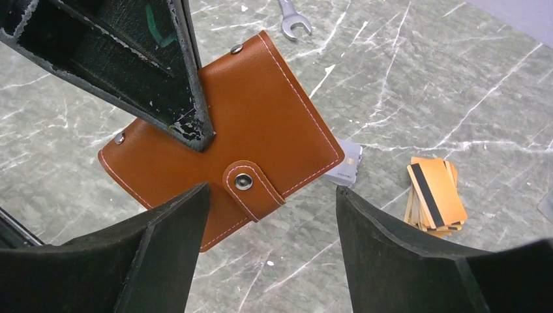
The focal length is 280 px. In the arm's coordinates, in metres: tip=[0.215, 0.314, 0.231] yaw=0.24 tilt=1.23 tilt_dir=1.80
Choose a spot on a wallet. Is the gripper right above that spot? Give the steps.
Wallet: pixel (273, 149)
Where the gripper would land: (270, 192)
Gap right in the picture ≈ 0.001 m
Gap up in the picture ≈ 0.020 m
Picture right, in the arm's axes = (cos(yaw), sin(yaw)) = (cos(0.24), sin(0.24)) = (0.971, 0.238)
Picture up, in the arm's axes = (-sin(yaw), cos(yaw)) = (-0.238, 0.971)
Move = gap right · picture right + gap up · picture up = 0.001 · (0.971, 0.238) + 0.020 · (-0.238, 0.971) = (-0.004, 0.020) m
Target = tip + move = (0.215, 0.314) + (-0.004, 0.020) = (0.211, 0.334) m
Length of the move = √((-0.004)² + 0.020²) = 0.02040 m
Lined up (within 0.02 m)? 0.02040 ≥ 0.02, so no
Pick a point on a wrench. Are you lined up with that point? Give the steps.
Wrench: pixel (293, 19)
Where the gripper would land: (270, 192)
Gap right in the picture ≈ 0.032 m
Gap up in the picture ≈ 0.334 m
Picture right, in the arm's axes = (cos(yaw), sin(yaw)) = (cos(0.24), sin(0.24)) = (0.971, 0.238)
Picture up, in the arm's axes = (-sin(yaw), cos(yaw)) = (-0.238, 0.971)
Move = gap right · picture right + gap up · picture up = 0.032 · (0.971, 0.238) + 0.334 · (-0.238, 0.971) = (-0.048, 0.332) m
Target = tip + move = (0.215, 0.314) + (-0.048, 0.332) = (0.167, 0.646) m
Length of the move = √((-0.048)² + 0.332²) = 0.335 m
Lined up (within 0.02 m)? 0.335 ≥ 0.02, so no
